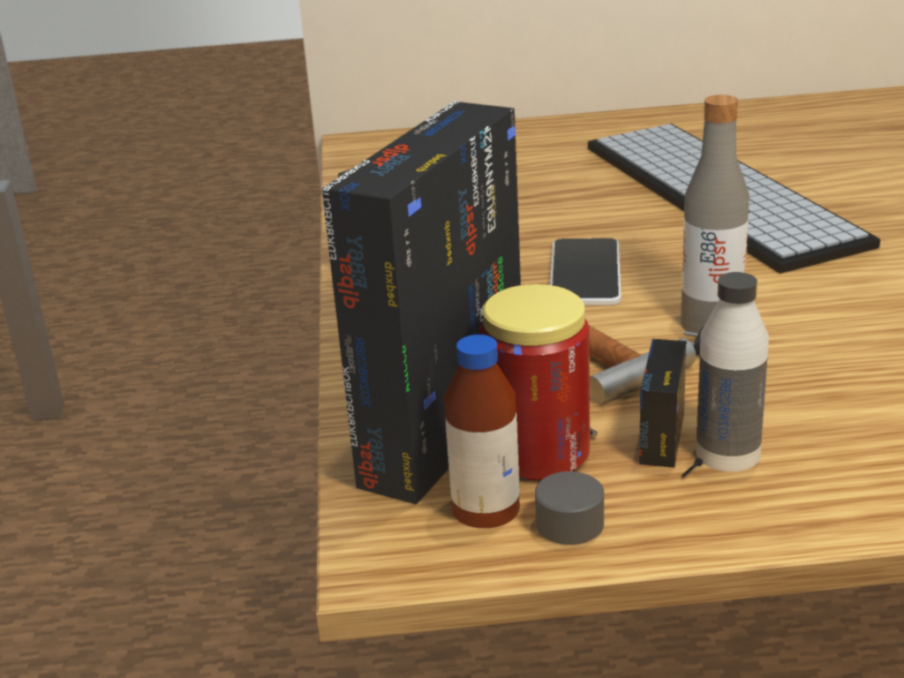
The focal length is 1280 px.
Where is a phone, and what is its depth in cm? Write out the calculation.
Pixel: (588, 269)
Endpoints: (551, 271), (619, 271)
Size in the image = 619 - 551 = 68 px
Actual size ≈ 7.3 cm
Distance = focal length · actual size / size in the image = 1280 · 7.3 / 68 = 137.4 cm
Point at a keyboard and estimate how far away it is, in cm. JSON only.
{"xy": [773, 206], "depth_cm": 147.6}
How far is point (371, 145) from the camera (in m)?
1.78
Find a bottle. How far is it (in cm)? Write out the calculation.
Pixel: (713, 214)
Endpoints: (684, 212), (748, 215)
Size in the image = √((748 - 684)² + (215 - 212)²) = 64 px
Actual size ≈ 5.8 cm
Distance = focal length · actual size / size in the image = 1280 · 5.8 / 64 = 116.0 cm
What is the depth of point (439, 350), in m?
1.02
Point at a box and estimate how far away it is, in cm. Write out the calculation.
Pixel: (662, 403)
Endpoints: (660, 465), (664, 339)
Size in the image = √((664 - 660)² + (465 - 339)²) = 126 px
Actual size ≈ 11.0 cm
Distance = focal length · actual size / size in the image = 1280 · 11.0 / 126 = 111.7 cm
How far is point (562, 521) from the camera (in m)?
0.97
